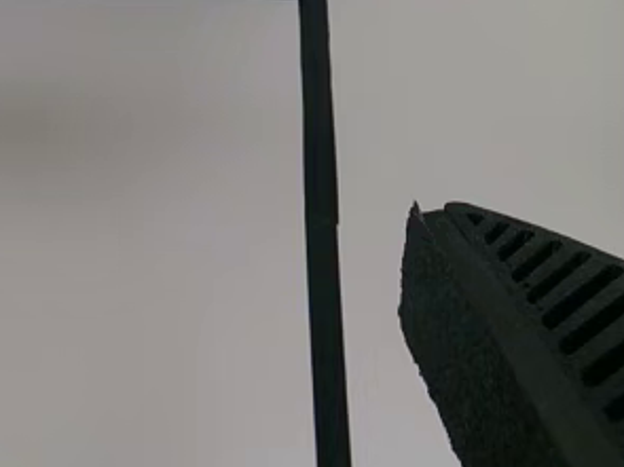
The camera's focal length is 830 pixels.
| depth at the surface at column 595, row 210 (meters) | 0.52 |
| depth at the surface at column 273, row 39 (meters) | 0.52 |
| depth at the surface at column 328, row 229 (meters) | 0.48 |
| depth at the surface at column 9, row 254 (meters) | 0.44 |
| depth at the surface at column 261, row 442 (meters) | 0.43 |
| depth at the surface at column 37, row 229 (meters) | 0.44 |
